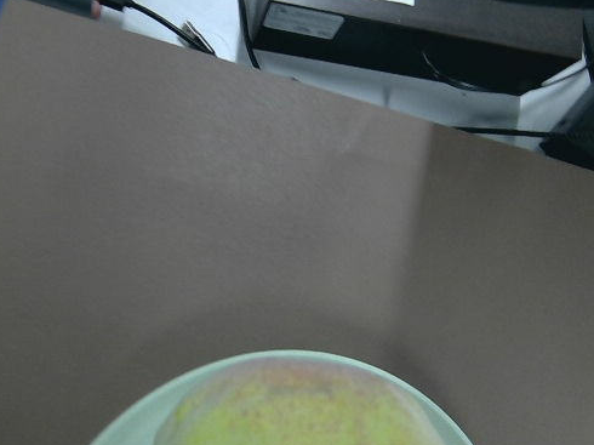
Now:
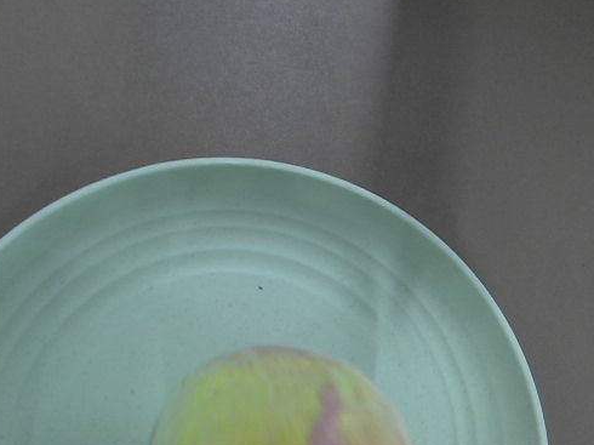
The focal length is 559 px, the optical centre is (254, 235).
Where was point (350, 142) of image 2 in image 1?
[386, 326]
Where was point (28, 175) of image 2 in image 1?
[149, 345]
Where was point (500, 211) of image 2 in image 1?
[493, 382]
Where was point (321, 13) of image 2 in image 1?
[367, 230]
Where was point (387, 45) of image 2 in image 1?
[413, 255]
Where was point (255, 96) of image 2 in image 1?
[318, 290]
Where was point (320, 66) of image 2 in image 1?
[365, 268]
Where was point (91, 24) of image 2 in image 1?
[202, 233]
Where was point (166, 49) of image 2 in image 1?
[255, 253]
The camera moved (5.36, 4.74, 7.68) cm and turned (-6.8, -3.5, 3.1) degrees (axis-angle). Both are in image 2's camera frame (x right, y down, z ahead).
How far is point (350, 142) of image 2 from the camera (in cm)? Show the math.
Match in image 1: (386, 326)
Lens distortion: small
Corrected for the turn = (386, 326) rotated by (6.8, 3.5, -3.1) degrees = (424, 252)
Parallax in y = 252 − 142 = 110 px
Pixels from centre = 252 − 235 = 17 px
Depth = (focal length × move down − pixels from centre × move ahead) / parallax = (559 × 4.74 − 17 × 7.68) / 110 = (2649.66 − 130.56) / 110 = 2519.1 / 110 = 22.9 cm
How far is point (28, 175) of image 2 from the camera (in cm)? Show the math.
Match in image 1: (149, 345)
Lens distortion: small
Corrected for the turn = (149, 345) rotated by (6.8, 3.5, -3.1) degrees = (190, 281)
Parallax in x = 190 − 28 = 162 px
Pixels from centre = 190 − 254 = -64 px
Depth = (focal length × move right − pixels from centre × move ahead) / parallax = (559 × 5.36 − (-64) × 7.68) / 162 = (2996.24 − (-491.52)) / 162 = 3487.76 / 162 = 21.5 cm
